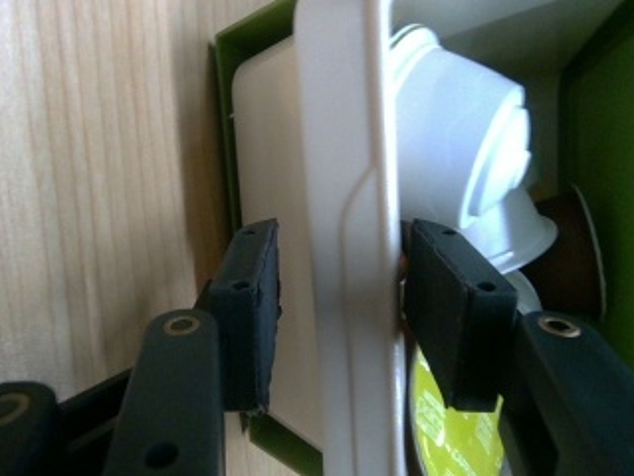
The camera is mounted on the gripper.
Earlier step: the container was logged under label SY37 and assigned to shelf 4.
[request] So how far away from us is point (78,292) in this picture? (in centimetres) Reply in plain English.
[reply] 9.1 centimeters, roughly.
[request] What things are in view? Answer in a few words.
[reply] Black gripper, white container, green box, pods, wood-grain surface
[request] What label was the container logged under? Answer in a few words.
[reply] Label SY37
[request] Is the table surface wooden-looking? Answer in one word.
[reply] Yes
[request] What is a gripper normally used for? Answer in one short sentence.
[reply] It is used to grasp and hold objects.
